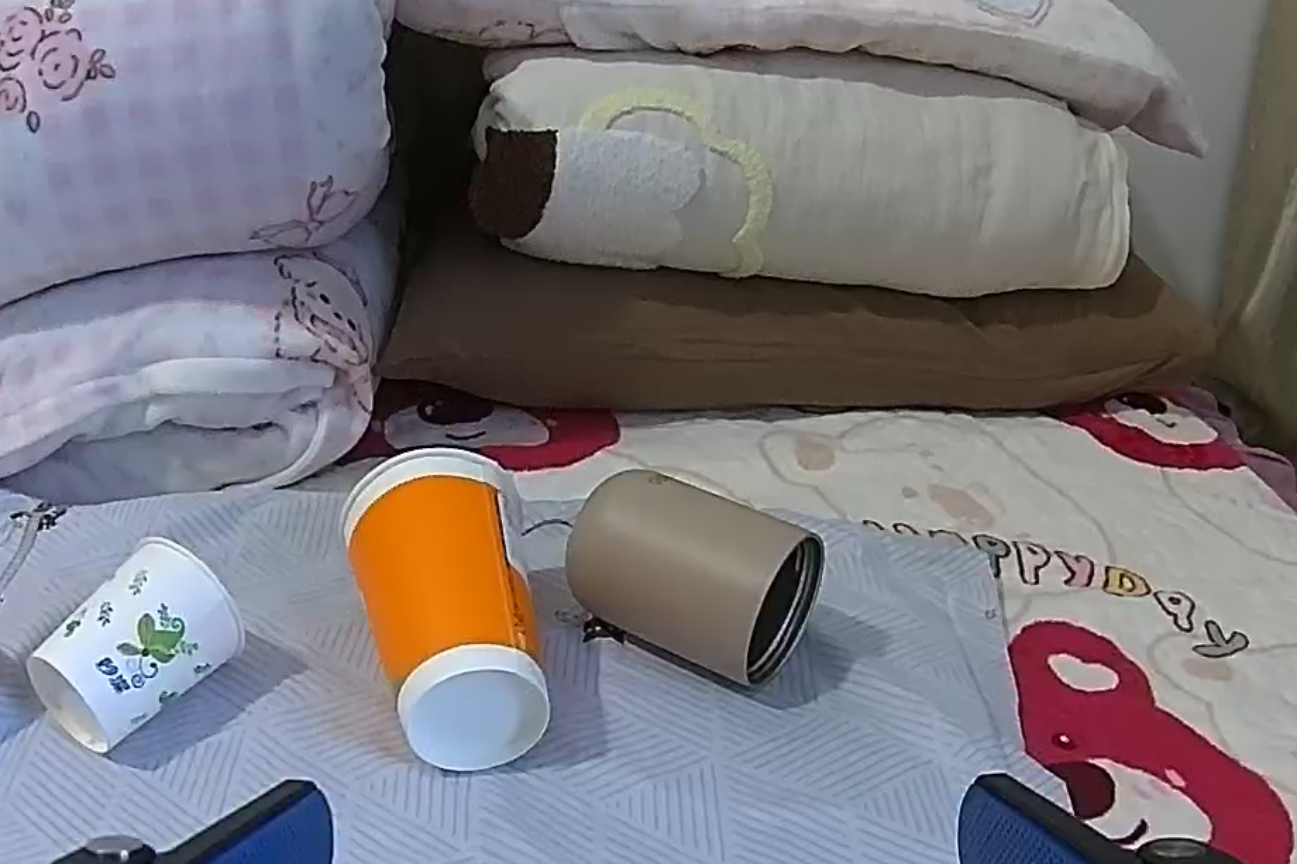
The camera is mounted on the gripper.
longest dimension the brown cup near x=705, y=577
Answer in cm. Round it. 12 cm
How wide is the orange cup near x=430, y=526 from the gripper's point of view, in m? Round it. 0.07 m
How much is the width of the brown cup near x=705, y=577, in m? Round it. 0.07 m
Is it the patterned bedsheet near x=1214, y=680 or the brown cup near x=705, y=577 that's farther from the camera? the patterned bedsheet
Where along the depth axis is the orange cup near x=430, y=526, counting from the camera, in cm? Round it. 45 cm
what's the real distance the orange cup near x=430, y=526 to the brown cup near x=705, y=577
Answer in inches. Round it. 5 in
